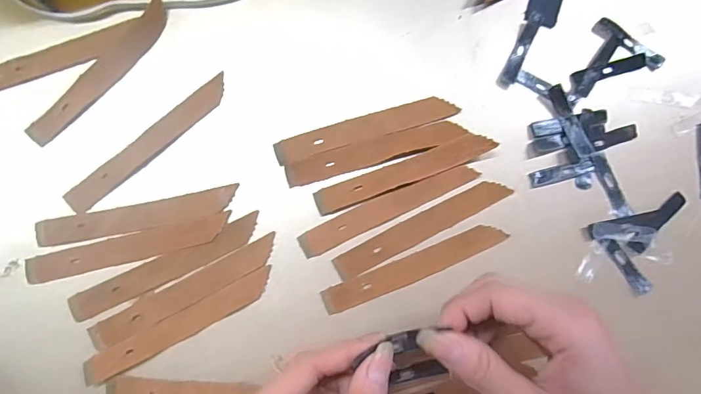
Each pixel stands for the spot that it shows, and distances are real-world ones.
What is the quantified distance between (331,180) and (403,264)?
0.073 meters

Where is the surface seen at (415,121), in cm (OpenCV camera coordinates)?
(4.4, -5.0, 30.2)

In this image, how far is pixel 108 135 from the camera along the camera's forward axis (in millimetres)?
290

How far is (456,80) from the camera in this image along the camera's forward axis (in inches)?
12.11

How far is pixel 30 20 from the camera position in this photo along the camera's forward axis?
0.295 metres

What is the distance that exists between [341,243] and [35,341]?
19.7 centimetres

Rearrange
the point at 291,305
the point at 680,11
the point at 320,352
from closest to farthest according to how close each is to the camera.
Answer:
1. the point at 320,352
2. the point at 291,305
3. the point at 680,11

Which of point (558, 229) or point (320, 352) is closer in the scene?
point (320, 352)

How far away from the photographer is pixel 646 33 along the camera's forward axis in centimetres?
31.2

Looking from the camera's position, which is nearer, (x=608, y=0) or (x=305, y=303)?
(x=305, y=303)

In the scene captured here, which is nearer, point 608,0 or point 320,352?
point 320,352

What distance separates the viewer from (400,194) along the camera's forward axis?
0.294 meters

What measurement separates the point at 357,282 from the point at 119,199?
6.33 inches

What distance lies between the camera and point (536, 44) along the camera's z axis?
0.314 m

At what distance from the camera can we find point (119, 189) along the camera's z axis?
287 millimetres

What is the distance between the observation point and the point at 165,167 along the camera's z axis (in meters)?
0.291

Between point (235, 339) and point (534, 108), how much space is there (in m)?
0.251

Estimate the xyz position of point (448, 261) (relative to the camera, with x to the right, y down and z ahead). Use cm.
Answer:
(6.5, 4.2, 29.7)

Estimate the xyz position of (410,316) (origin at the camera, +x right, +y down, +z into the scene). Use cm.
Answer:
(3.9, 7.8, 29.2)

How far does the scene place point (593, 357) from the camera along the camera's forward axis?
0.658 feet

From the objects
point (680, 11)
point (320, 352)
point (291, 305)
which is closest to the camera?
point (320, 352)

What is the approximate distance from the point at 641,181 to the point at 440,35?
17.0cm

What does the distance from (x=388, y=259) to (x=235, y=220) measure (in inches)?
4.04
